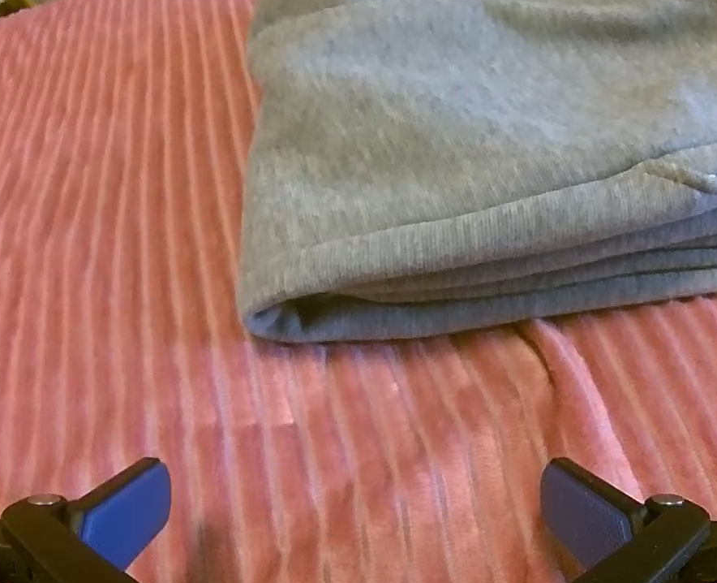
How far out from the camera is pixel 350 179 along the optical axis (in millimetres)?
213

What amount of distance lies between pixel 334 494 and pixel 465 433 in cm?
4.6

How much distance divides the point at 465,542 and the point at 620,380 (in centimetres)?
7.9

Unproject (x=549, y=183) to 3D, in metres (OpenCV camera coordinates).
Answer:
(0.060, -0.034, 0.183)

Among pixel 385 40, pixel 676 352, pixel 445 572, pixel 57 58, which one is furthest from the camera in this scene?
pixel 57 58

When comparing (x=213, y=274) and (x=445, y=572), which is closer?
(x=445, y=572)

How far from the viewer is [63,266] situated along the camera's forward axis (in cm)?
25.2

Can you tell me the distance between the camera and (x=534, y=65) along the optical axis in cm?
24.3

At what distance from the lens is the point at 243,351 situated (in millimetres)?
215

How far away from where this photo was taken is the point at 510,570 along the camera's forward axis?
0.157 meters

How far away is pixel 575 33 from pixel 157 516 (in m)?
0.252

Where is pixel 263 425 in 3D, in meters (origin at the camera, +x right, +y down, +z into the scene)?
(-0.031, 0.044, 0.196)

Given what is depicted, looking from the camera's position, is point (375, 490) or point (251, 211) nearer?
point (375, 490)

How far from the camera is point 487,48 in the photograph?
245mm

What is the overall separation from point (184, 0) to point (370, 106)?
28.5 centimetres

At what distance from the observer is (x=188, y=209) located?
0.882ft

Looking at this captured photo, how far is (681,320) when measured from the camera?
0.673 feet

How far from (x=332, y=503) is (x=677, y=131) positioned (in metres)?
0.166

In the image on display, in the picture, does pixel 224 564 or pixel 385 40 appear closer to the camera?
pixel 224 564

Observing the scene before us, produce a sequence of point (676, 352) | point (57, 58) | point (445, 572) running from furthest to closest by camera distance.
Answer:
point (57, 58) > point (676, 352) > point (445, 572)

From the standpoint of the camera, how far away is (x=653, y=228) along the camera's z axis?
0.614 ft

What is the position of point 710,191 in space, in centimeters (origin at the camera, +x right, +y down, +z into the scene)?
(11.4, -3.4, 17.2)

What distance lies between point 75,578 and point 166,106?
30.6 centimetres
